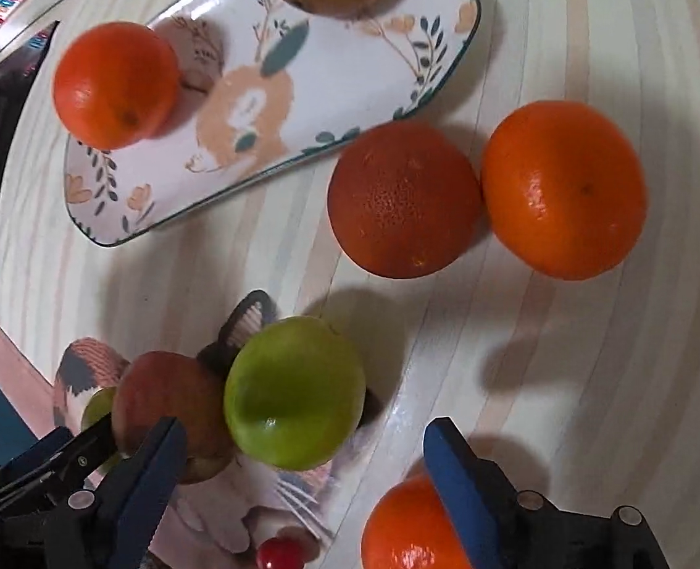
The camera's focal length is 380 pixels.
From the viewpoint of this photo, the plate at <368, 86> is 16 centimetres away.
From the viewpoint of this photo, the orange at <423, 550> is 11 centimetres away.
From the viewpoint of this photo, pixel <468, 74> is 15 centimetres away.
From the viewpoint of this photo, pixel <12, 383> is 30 centimetres away.
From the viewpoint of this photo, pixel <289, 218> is 18 centimetres away.
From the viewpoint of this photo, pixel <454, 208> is 12 centimetres away.
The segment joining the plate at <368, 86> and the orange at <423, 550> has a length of 19 centimetres.
